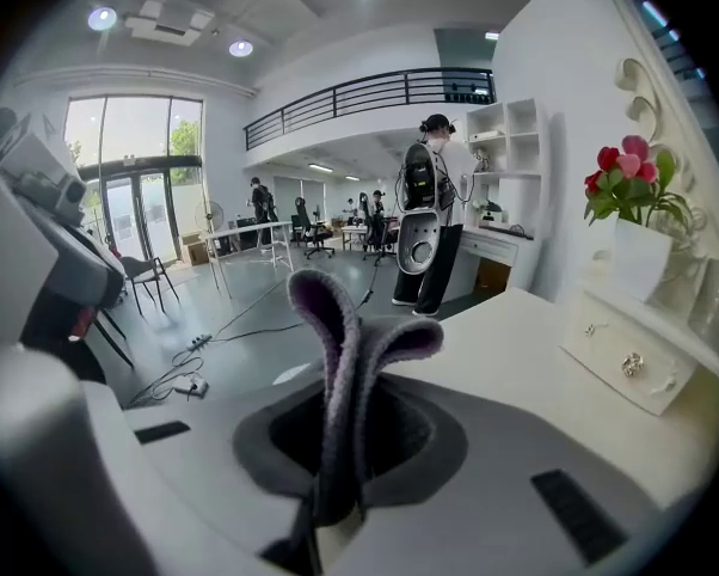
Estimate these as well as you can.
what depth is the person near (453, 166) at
101.3 cm

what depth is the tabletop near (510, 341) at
17.7 cm

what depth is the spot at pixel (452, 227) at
113.7 cm

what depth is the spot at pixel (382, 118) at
255.4 cm

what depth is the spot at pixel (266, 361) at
108.6 cm

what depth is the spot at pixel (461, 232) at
119.4 cm

